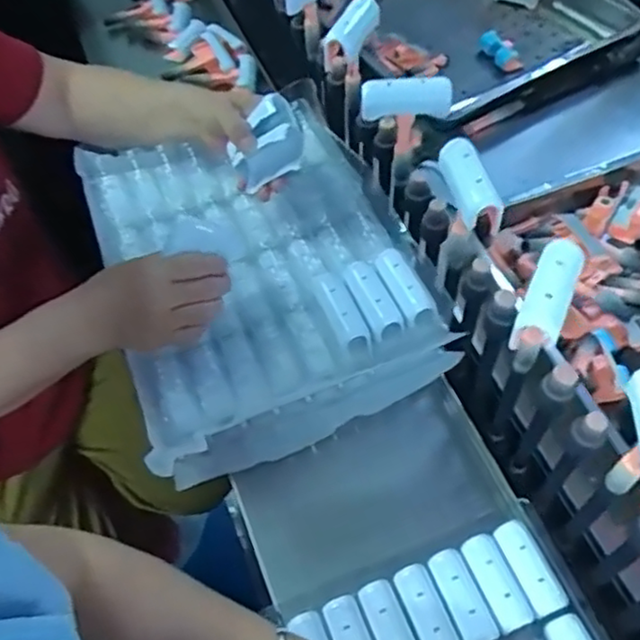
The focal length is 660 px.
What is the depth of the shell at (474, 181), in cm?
52.6
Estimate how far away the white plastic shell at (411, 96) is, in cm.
57.4
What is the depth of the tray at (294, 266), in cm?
65.0
